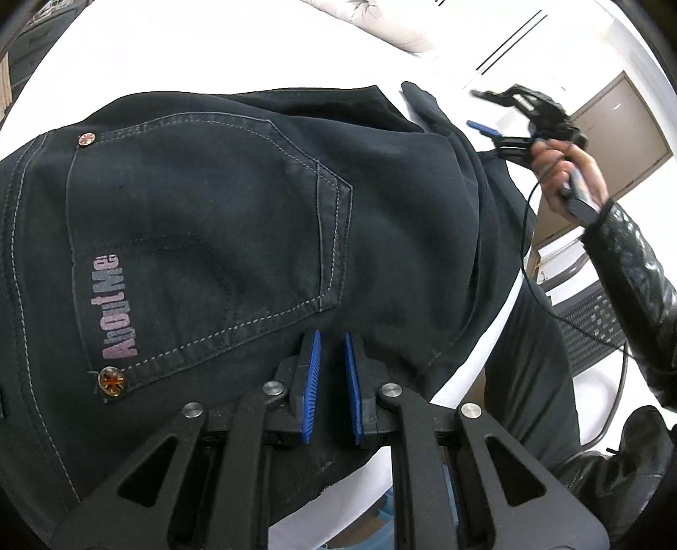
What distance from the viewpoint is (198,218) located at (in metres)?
0.10

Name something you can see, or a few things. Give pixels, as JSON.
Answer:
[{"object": "dark mesh chair", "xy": [593, 321]}, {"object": "brown door", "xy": [622, 135]}, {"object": "pale folded duvet", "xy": [381, 21]}, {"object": "white bed", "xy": [211, 55]}]

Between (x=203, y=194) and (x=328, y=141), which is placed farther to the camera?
(x=328, y=141)

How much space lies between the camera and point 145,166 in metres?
0.08

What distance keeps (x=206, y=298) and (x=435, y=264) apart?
5.12 inches

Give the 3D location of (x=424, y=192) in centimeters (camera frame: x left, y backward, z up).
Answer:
(-5.6, -15.4, 5.3)

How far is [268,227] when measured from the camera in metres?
0.12

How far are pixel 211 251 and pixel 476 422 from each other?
0.12m

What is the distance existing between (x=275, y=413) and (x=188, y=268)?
0.214 feet

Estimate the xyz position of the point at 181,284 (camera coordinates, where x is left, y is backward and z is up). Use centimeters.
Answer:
(6.2, -9.2, -0.4)

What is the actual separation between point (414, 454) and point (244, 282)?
9.1cm

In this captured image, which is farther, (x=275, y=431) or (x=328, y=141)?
(x=328, y=141)

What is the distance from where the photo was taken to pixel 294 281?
4.80 inches

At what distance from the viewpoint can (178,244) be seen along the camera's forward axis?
9.3 centimetres

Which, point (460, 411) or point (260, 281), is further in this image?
point (260, 281)

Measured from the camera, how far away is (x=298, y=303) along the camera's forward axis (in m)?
0.12

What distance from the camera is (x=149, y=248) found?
0.09m

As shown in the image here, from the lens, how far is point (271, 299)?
11.4cm
